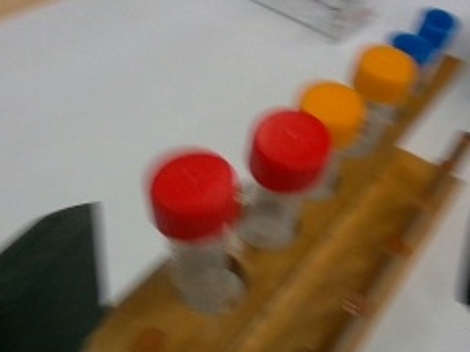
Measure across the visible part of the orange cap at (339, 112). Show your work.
True size ≈ 2.1 cm
Opposite edges: (314, 84), (357, 132)
Apparent size = √((357 - 314)² + (132 - 84)²) = 64 px
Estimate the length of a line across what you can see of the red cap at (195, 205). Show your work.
True size ≈ 2.0 cm
Opposite edges: (186, 151), (201, 237)
Apparent size = √((201 - 186)² + (237 - 151)²) = 87 px
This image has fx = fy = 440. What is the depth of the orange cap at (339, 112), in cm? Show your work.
Depth = focal length · true size / apparent size = 440 · 2.1 / 64 = 14.4 cm
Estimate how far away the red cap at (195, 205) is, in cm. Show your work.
Depth = focal length · true size / apparent size = 440 · 2.0 / 87 = 10.1 cm
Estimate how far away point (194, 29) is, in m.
0.403
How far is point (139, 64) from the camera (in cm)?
36.2
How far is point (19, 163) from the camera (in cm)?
27.9
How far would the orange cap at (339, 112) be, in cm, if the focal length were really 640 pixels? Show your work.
Depth = focal length · true size / apparent size = 640 · 2.1 / 64 = 21.0 cm
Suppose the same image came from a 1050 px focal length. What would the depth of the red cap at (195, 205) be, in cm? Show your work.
Depth = focal length · true size / apparent size = 1050 · 2.0 / 87 = 24.1 cm
